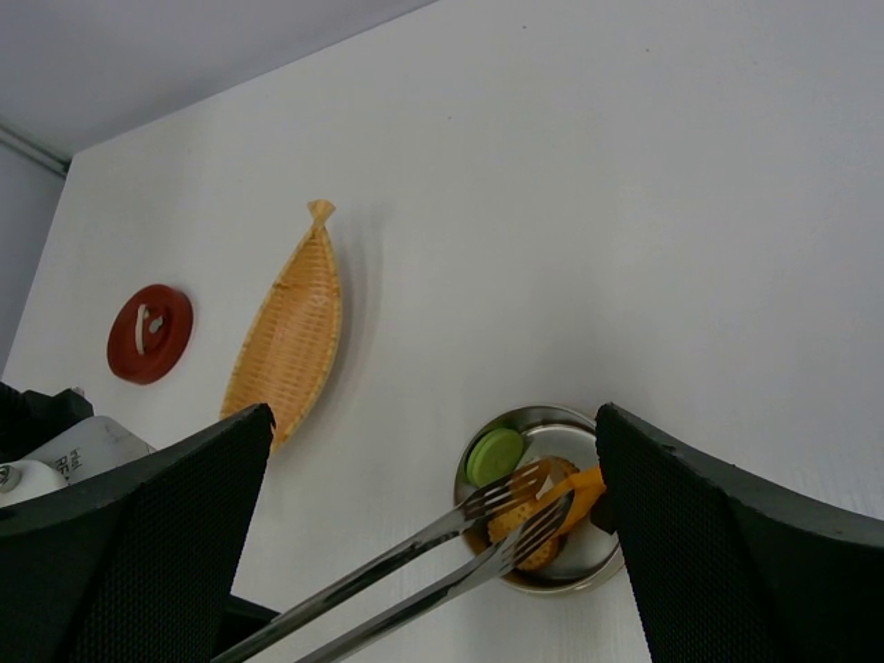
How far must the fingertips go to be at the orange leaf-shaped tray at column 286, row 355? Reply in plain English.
Distance from the fingertips to the orange leaf-shaped tray: 385 millimetres.
